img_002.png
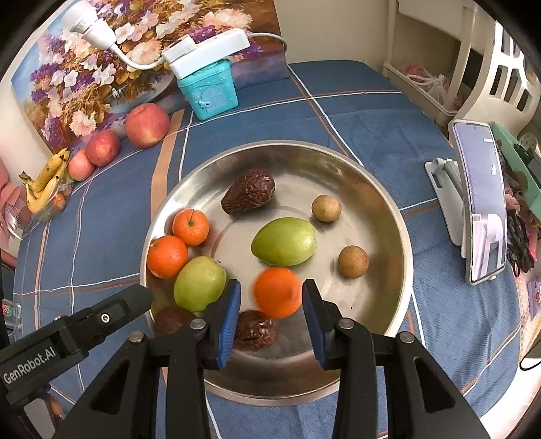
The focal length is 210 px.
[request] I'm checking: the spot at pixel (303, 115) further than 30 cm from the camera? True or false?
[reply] False.
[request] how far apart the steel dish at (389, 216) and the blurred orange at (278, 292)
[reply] 10.7 cm.
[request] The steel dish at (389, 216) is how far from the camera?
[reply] 14.9 cm.
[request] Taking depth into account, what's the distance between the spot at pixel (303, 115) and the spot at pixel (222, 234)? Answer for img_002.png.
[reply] 19.2 cm.
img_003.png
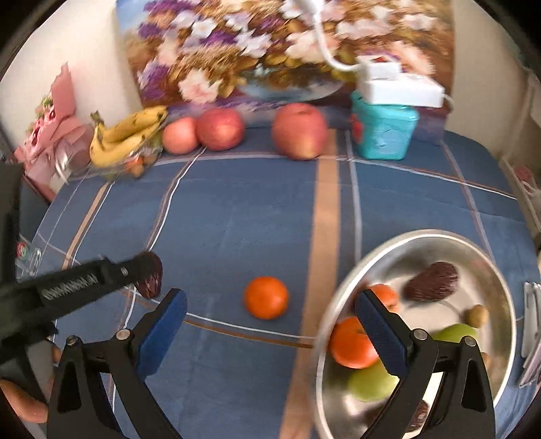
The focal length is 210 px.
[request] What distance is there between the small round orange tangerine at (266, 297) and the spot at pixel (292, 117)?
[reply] 20.3 cm.
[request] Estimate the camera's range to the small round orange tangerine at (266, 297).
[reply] 15.2 cm.
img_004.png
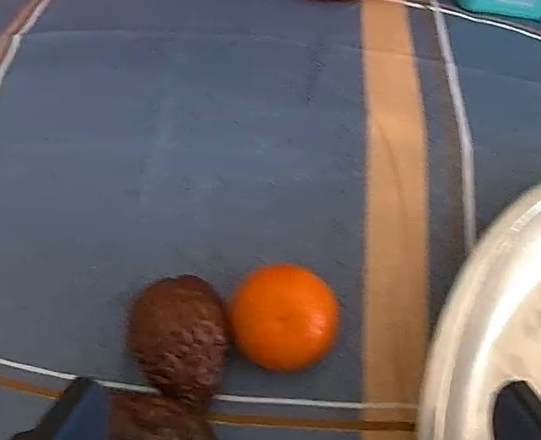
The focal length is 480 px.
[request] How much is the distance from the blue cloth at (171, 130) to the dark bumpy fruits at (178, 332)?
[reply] 9.8 cm.
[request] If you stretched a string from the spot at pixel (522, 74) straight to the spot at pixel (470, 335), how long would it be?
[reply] 16.0 cm.
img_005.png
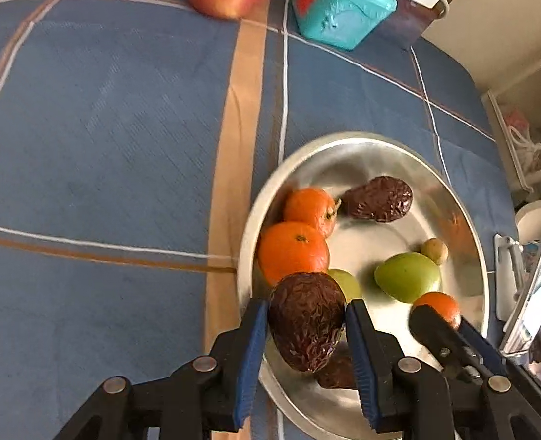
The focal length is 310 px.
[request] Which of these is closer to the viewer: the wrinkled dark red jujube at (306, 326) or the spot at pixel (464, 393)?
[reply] The spot at pixel (464, 393).
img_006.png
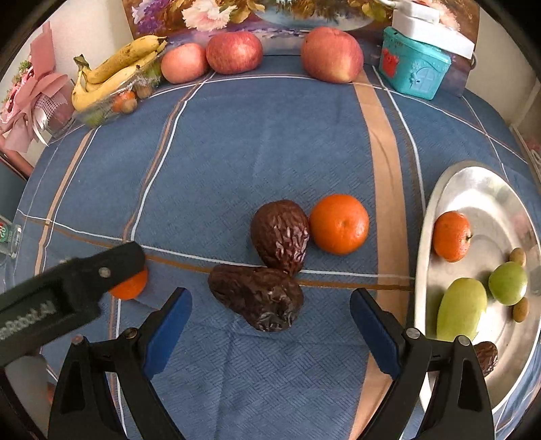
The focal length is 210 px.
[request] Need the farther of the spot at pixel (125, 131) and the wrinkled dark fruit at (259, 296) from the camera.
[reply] The spot at pixel (125, 131).
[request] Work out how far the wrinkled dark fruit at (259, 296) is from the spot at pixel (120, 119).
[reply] 32.2 cm.
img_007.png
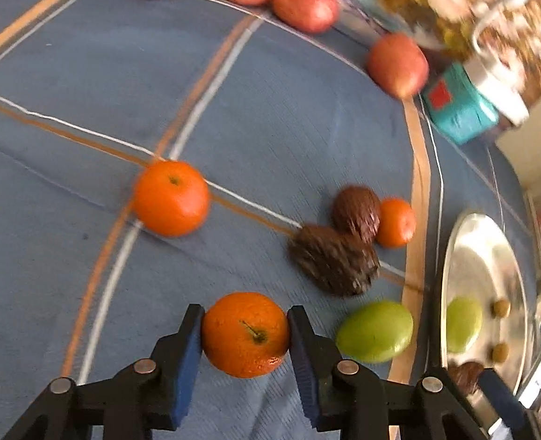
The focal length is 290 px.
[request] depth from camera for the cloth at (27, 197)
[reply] 11.9 cm.
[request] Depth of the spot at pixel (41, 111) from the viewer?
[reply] 13.7 cm.
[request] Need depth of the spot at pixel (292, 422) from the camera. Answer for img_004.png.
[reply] 15.9 cm.
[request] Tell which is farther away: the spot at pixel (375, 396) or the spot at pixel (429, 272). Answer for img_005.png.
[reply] The spot at pixel (429, 272).
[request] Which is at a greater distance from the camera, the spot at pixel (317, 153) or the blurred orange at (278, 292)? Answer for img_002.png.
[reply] The spot at pixel (317, 153).
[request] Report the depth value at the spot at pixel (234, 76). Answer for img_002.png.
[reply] 28.9 cm.
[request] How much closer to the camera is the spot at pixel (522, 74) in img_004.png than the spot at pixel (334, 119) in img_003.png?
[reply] 5.7 cm.
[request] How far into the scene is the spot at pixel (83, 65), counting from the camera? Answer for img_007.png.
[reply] 16.0 cm.
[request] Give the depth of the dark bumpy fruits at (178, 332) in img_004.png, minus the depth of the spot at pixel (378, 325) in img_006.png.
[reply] 7.2 cm.
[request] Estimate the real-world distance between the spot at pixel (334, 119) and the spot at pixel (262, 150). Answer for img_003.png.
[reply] 13.2 cm.
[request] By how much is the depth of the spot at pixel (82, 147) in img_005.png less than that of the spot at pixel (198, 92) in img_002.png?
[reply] 7.3 cm.
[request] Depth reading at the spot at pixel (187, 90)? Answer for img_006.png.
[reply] 21.0 cm.
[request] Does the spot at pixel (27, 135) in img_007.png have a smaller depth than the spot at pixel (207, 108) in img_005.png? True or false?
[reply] True.
